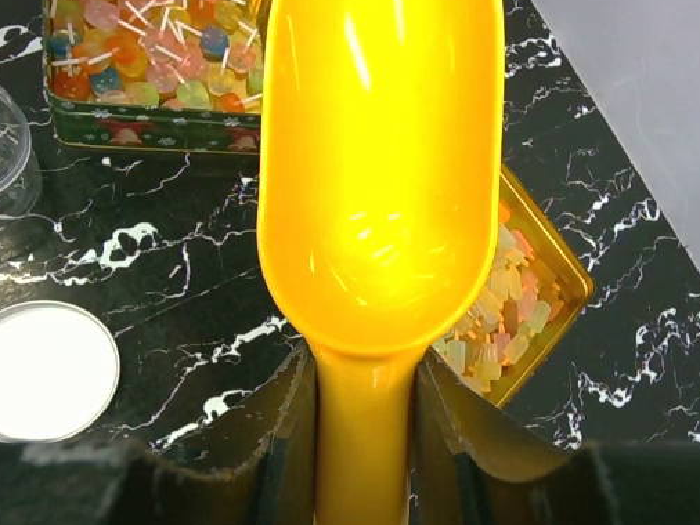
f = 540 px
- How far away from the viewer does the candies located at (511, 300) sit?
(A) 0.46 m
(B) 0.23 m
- A
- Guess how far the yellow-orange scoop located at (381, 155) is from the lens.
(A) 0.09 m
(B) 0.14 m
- B
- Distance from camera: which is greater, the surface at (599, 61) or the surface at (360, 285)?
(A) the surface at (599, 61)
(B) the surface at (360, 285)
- A
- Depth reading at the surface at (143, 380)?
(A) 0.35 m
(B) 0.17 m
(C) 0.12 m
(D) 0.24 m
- A
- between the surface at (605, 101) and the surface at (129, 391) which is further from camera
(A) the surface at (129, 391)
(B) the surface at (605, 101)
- B
